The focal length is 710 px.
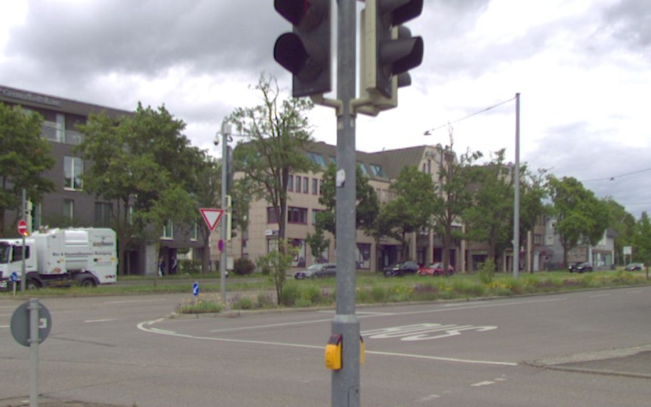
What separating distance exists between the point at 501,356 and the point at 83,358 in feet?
20.0

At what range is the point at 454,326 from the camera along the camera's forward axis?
48.4 feet

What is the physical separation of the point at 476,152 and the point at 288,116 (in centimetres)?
2374

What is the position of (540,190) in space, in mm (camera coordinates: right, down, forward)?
(21379, -1169, 71612)

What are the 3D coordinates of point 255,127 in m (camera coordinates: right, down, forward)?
(-4.27, -4.41, 43.31)

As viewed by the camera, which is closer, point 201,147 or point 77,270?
point 77,270

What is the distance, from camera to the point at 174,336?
13499 mm

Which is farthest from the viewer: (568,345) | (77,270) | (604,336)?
(77,270)

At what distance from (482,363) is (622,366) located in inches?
71.4

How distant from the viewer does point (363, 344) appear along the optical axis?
468 inches

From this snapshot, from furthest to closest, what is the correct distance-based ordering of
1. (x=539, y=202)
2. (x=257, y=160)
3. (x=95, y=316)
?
(x=539, y=202), (x=257, y=160), (x=95, y=316)

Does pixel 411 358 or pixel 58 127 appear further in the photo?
pixel 58 127

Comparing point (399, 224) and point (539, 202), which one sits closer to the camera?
point (539, 202)

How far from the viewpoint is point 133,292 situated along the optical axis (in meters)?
29.2

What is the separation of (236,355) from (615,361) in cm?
533

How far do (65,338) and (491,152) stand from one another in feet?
188

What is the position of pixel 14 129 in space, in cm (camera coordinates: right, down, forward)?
(-1733, -399, 3964)

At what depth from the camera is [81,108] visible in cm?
5928

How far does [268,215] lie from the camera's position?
76.3 metres

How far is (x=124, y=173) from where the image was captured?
4536 cm

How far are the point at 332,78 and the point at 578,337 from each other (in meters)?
9.94

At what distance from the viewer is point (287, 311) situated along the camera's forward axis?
66.7 feet

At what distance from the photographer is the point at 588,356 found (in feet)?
33.0
